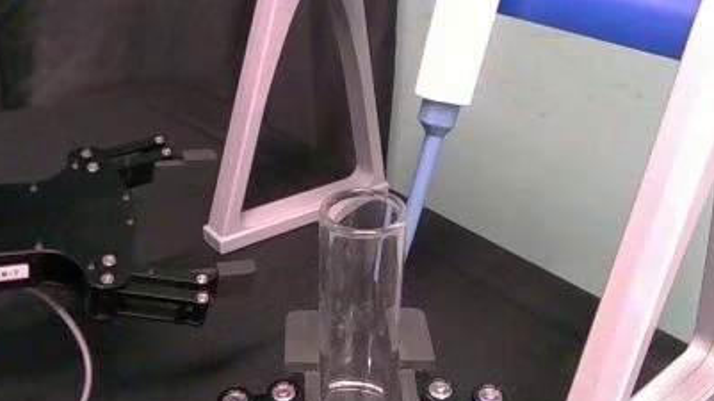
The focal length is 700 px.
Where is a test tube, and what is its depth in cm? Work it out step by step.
Location: (360, 220)
Endpoints: (321, 331), (397, 331)
Apparent size = 397 − 321 = 76 px
Physical size ≈ 1.6 cm
Distance from the camera = focal length × physical size ÷ apparent size = 700 × 1.6 ÷ 76 = 14.7 cm
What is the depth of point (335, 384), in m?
0.145
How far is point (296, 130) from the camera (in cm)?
95.9
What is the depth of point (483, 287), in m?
0.484
